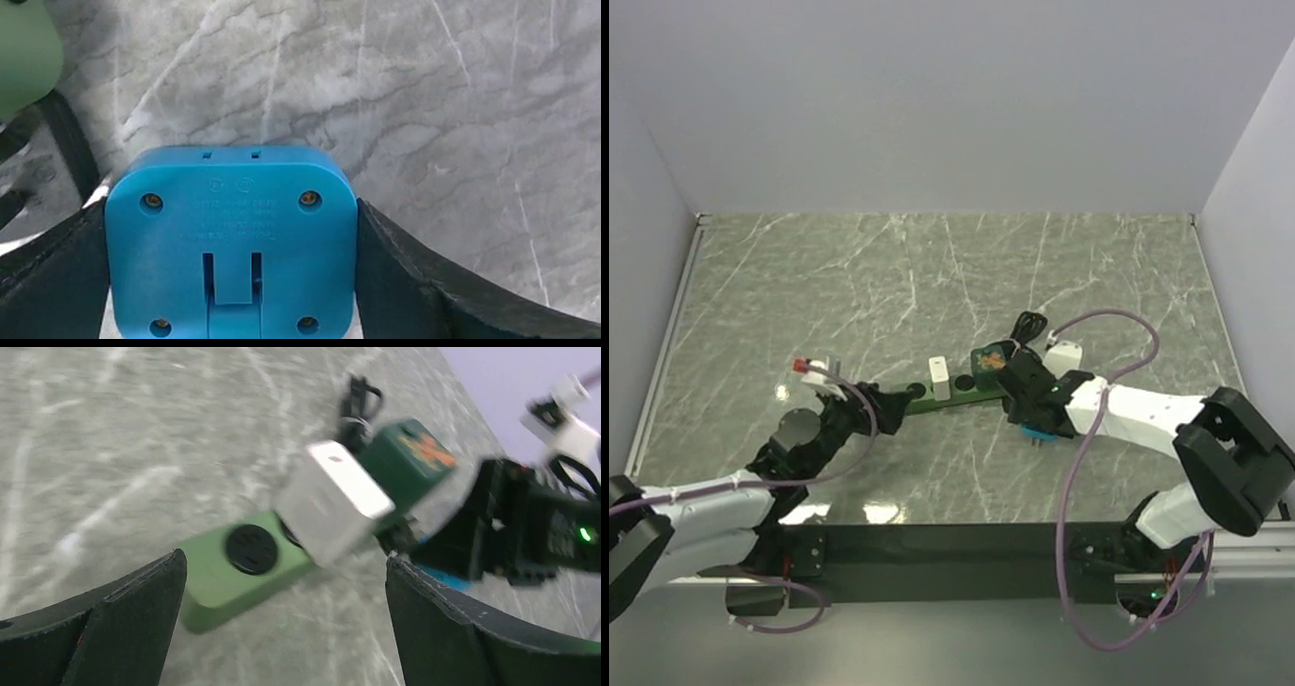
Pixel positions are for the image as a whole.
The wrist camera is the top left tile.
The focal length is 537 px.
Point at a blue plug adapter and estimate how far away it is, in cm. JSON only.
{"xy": [231, 264], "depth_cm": 13.5}
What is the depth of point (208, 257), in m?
0.137
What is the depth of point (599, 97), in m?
0.145
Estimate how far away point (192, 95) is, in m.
0.144
